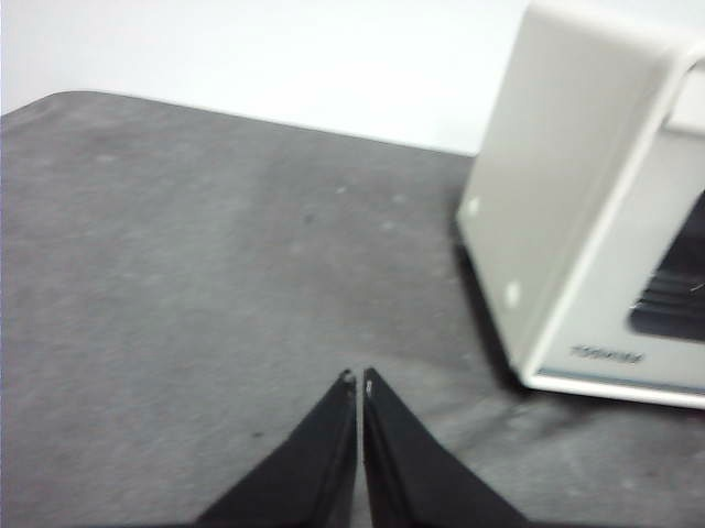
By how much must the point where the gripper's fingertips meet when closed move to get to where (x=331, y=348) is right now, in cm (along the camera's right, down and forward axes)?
(-2.0, 2.3, 19.3)

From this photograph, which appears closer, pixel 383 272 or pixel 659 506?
pixel 659 506

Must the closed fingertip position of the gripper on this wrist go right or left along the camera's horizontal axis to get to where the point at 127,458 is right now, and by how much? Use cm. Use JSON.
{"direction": "left", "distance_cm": 10.7}

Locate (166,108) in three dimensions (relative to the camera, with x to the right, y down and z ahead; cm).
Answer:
(-25.1, -20.3, 65.0)

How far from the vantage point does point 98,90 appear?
652 mm

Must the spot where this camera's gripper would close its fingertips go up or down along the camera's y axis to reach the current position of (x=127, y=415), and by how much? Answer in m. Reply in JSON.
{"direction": "down", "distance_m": 0.045}

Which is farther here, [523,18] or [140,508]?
[523,18]

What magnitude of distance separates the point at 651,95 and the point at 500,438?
0.610 feet

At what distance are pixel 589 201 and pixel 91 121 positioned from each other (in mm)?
545

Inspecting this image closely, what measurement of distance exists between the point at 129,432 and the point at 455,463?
8.26 inches

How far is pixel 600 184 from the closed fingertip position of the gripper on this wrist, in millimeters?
162

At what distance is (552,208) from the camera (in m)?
0.27

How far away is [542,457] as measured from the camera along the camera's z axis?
0.27 meters

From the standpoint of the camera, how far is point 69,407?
0.25m

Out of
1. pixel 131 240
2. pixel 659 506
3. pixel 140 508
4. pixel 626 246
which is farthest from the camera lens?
pixel 131 240

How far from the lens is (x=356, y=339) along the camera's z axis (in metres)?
0.33

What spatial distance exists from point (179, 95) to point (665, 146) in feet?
1.97

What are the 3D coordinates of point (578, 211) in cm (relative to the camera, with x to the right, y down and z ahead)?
(10.4, -2.5, 24.1)

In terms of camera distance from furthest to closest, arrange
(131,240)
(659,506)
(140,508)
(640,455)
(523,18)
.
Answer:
(131,240) > (523,18) > (640,455) > (659,506) > (140,508)

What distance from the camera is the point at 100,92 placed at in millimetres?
656

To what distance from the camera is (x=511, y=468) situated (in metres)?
0.26

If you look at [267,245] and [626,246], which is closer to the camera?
[626,246]

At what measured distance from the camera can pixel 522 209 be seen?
306 mm

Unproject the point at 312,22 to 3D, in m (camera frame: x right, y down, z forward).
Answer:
(-0.059, -0.294, 0.609)

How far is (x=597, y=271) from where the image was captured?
24.4 cm

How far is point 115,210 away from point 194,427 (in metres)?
0.23

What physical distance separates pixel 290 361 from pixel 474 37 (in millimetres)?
496
